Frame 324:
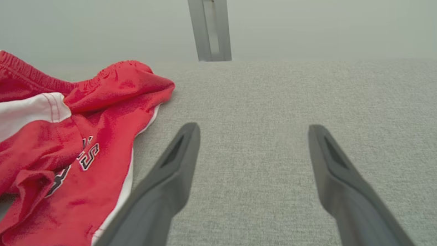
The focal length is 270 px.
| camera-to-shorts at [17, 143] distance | 0.238 m |
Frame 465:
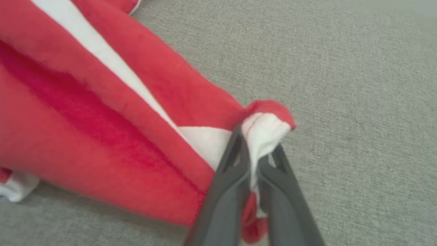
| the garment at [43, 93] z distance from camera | 0.123 m |
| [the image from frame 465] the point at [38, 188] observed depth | 0.137 m |
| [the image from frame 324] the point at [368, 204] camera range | 0.069 m |
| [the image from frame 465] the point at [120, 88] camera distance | 0.116 m |
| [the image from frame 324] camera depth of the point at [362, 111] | 0.285 m |
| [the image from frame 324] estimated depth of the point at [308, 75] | 0.370 m |
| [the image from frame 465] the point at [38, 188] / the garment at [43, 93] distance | 0.047 m |
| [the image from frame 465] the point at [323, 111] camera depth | 0.179 m |
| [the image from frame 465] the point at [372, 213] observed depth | 0.142 m |
